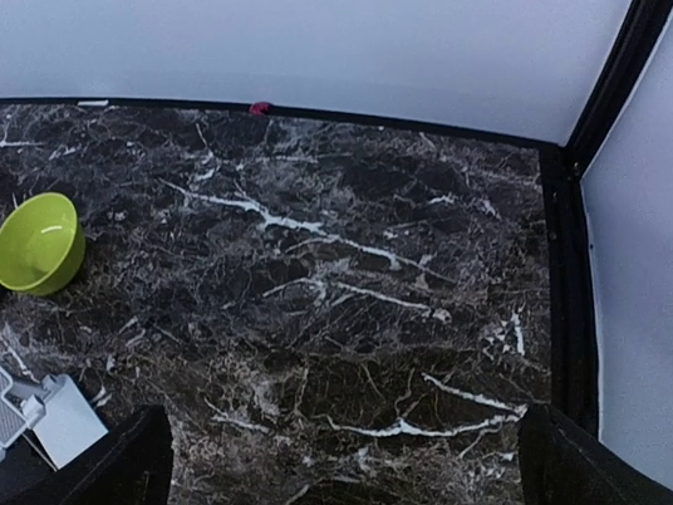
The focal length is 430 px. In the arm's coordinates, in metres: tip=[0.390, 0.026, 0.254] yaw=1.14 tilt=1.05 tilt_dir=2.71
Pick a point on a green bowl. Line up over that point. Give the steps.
Green bowl: at (38, 248)
Going straight down, the gripper lands at: (346, 466)
Offset right in the picture ≈ -0.336 m
Offset up in the picture ≈ 0.186 m
Picture right, in the arm's axes = (cos(yaw), sin(yaw)) = (cos(1.14), sin(1.14)) = (0.418, 0.909)
Picture up, in the arm's axes = (-sin(yaw), cos(yaw)) = (-0.909, 0.418)
Move = offset right × picture right + offset up × picture up = -0.336 × (0.418, 0.909) + 0.186 × (-0.909, 0.418) = (-0.310, -0.228) m
Goal = tip + move = (0.390, 0.026) + (-0.310, -0.228) = (0.080, -0.202) m
Distance to move = √((-0.310)² + (-0.228)²) = 0.385 m
Lined up already (within 0.02 m)? 0.385 ≥ 0.02, so no
